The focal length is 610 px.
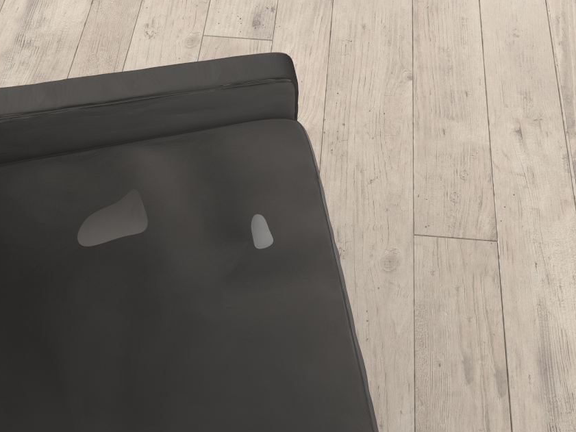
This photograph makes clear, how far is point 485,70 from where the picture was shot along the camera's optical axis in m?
1.79

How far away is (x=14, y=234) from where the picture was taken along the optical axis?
3.39ft

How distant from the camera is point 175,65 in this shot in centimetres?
108

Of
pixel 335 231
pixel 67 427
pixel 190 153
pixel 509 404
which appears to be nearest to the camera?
pixel 67 427

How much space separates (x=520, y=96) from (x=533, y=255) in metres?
0.50

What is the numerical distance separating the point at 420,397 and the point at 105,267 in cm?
80

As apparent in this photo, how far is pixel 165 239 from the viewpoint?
1.01 meters

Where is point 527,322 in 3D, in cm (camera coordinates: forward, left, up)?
(147, -58, -26)

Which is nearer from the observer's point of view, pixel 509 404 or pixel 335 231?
pixel 509 404

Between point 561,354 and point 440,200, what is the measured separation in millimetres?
472

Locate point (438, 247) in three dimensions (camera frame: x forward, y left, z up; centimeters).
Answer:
(156, -39, -8)

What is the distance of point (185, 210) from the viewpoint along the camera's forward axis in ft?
3.40

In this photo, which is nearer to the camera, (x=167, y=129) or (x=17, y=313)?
(x=17, y=313)

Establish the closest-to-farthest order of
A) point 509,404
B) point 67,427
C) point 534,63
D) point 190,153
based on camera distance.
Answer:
point 67,427 → point 190,153 → point 509,404 → point 534,63

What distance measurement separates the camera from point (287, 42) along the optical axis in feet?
6.05

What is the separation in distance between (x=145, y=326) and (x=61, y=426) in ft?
0.58

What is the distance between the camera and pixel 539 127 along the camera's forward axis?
1703mm

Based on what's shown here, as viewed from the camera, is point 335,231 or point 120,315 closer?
point 120,315

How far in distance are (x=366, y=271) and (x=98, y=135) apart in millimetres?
742

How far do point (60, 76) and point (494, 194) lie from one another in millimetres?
1295

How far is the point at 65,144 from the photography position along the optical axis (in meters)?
1.13

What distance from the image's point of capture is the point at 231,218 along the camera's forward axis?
1.02m

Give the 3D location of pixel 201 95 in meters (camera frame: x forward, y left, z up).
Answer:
(1.07, 0.15, 0.21)
